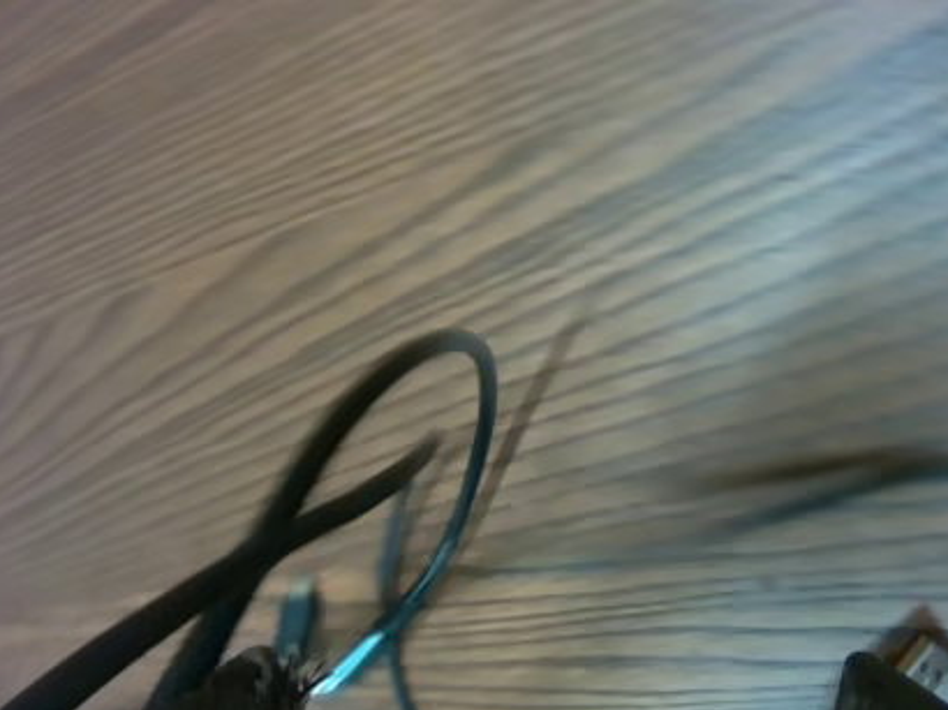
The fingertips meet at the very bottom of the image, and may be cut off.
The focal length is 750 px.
gripper advance to level with the small plug seen at [914, 648] - 8.4 centimetres.
